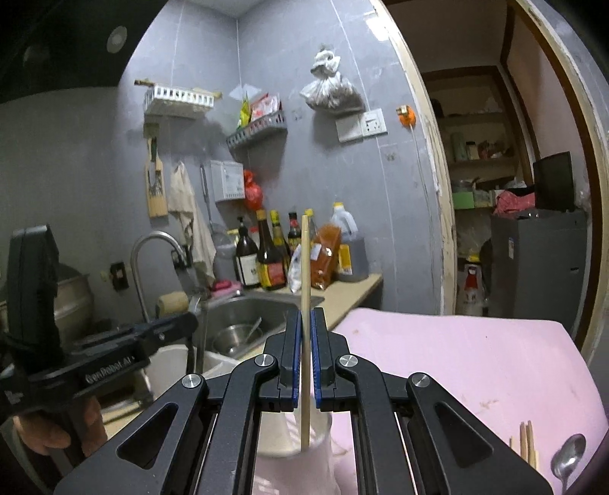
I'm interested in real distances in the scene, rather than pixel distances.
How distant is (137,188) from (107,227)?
0.16 m

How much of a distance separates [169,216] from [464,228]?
6.383 ft

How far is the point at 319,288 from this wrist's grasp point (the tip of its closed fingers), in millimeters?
580

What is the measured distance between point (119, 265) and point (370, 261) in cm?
78.7

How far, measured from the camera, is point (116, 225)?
541 mm

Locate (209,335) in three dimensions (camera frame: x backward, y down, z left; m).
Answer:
(-0.672, 0.258, 0.293)

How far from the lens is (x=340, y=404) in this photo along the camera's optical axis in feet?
0.21

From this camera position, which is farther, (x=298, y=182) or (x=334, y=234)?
(x=298, y=182)

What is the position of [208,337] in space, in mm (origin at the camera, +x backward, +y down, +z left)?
(-666, 262, 297)

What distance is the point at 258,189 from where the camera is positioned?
910 mm

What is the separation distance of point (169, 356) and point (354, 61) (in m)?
0.95

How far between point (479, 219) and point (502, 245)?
66.5 cm

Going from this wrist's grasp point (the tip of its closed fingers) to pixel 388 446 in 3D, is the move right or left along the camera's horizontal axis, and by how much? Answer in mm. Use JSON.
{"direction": "right", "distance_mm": 20}

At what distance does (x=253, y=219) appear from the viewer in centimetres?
96.7

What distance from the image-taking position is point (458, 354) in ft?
0.87

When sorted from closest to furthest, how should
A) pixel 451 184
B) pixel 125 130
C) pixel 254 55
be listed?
pixel 125 130
pixel 254 55
pixel 451 184

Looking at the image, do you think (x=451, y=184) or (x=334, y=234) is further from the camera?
(x=451, y=184)

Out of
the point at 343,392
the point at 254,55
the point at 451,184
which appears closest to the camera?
the point at 343,392

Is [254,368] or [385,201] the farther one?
[385,201]

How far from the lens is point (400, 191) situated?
662 millimetres

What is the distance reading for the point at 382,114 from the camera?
0.62 m

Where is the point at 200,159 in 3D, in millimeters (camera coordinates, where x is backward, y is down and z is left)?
(-785, -362, 391)

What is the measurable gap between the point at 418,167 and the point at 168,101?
0.83 metres

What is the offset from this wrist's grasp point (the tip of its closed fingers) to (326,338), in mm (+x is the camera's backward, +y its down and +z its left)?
(38, -2, -9)

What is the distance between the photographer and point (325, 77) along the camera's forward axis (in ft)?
2.05

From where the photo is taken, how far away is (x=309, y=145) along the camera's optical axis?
79.7cm

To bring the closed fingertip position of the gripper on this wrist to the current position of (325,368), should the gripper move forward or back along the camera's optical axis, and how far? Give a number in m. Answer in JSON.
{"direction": "back", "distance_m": 0.056}
